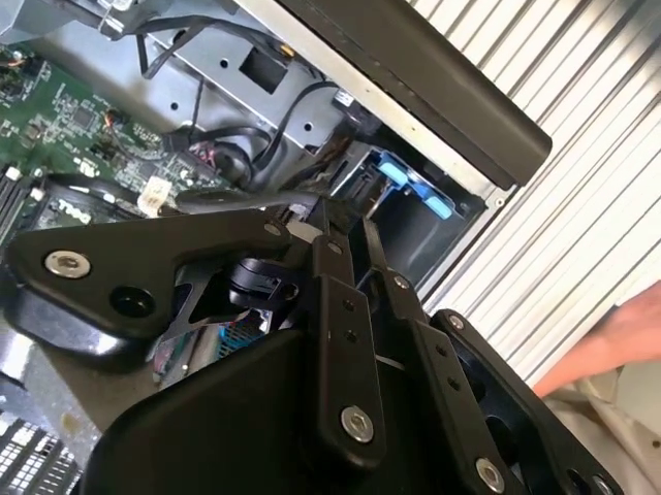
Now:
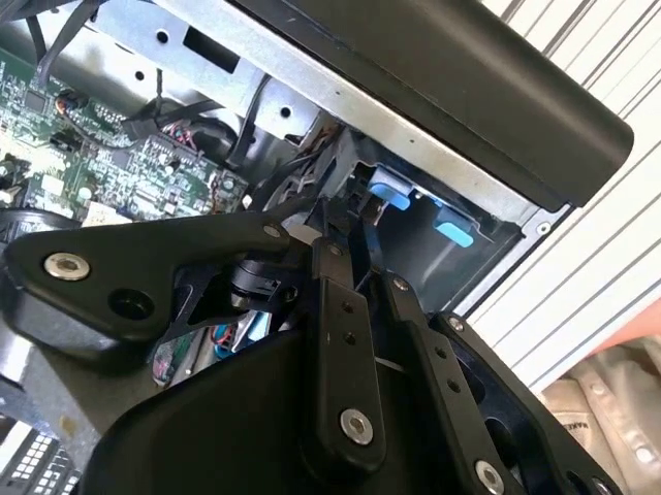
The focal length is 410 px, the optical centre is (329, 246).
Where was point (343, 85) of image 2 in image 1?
[368, 85]
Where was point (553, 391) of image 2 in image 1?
hidden
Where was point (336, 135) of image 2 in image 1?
[342, 150]
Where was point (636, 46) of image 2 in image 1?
[551, 121]
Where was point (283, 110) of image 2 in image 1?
[306, 126]
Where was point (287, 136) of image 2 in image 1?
[306, 146]
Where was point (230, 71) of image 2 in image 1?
[270, 92]
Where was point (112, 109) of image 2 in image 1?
[147, 129]
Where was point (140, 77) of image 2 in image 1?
[175, 107]
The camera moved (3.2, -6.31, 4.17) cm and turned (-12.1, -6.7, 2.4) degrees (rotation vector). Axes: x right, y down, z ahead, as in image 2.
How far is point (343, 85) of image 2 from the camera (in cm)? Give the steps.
In image 1: (368, 85)
Lens distortion: small
Corrected for the turn = (368, 85) rotated by (12.1, 6.7, -2.4) degrees = (415, -33)
Parallax in y = -33 - 85 = -118 px
Pixels from centre = -33 - 246 = -279 px
Depth = (focal length * move down - pixels from centre * move ahead) / parallax = (410 * (-6.31) - (-279) * 4.17) / (-118) = (-2587.1 - (-1163.43)) / (-118) = -1423.67 / (-118) = 12.1 cm
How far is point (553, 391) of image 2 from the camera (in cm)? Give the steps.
In image 1: hidden, so can't triangulate
Depth by eye: about 57.2 cm
